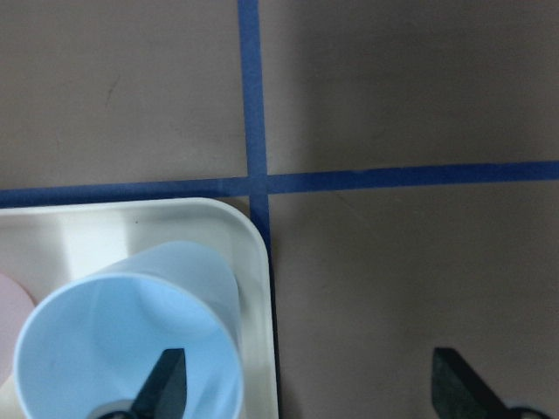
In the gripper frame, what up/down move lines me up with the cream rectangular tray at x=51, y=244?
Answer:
up by 1.3 in
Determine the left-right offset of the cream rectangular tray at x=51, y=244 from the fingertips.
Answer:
left by 5.2 in
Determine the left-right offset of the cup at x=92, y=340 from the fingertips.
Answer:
left by 3.8 in
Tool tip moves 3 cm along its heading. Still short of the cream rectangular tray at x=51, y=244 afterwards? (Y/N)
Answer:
Y
